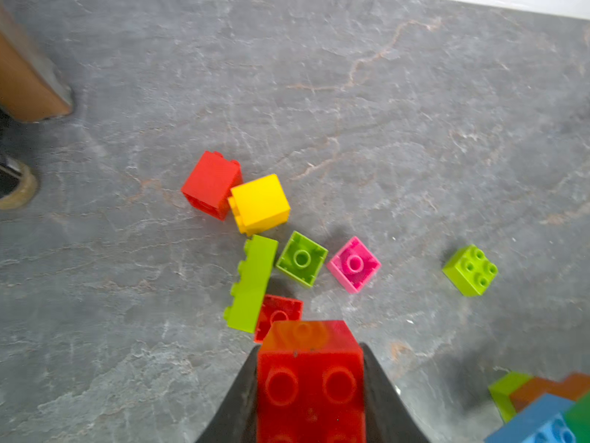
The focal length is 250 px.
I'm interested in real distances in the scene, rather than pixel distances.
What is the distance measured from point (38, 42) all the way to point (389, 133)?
36.5 cm

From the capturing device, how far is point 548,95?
324 millimetres

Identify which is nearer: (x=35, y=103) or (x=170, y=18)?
(x=35, y=103)

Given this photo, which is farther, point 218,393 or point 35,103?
point 35,103

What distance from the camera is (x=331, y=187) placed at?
0.246 meters

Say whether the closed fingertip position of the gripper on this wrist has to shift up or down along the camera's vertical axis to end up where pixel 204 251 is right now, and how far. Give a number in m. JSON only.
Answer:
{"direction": "up", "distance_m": 0.027}

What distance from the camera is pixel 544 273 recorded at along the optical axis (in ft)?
0.803

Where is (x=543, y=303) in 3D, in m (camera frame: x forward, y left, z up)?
(0.235, -0.250, -0.077)

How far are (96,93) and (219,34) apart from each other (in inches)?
5.48

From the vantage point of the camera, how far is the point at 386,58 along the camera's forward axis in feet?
1.007

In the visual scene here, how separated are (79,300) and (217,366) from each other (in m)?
0.115

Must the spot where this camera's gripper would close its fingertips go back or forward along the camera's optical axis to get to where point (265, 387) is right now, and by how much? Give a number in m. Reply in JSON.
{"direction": "back", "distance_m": 0.025}

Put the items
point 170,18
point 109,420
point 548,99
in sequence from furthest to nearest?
point 548,99, point 170,18, point 109,420

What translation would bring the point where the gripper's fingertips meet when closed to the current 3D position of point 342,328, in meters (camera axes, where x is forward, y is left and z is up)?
(0.003, -0.014, 0.011)

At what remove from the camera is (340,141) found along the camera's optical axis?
0.263m

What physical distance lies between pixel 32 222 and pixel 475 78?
1.622 ft

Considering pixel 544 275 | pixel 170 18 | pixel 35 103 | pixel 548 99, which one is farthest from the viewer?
pixel 548 99

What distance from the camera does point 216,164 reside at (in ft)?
0.673

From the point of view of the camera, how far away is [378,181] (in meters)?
0.254

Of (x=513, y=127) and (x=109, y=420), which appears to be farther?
(x=513, y=127)

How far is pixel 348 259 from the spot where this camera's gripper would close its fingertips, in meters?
0.118

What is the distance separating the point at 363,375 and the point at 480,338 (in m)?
0.216

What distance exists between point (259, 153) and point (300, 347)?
0.661 ft

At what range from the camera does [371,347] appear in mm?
206

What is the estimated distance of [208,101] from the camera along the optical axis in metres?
0.260

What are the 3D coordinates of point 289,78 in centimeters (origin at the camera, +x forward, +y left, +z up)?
(28.0, 0.5, 15.1)

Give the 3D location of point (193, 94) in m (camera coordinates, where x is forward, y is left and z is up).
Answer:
(0.260, 0.103, 0.121)
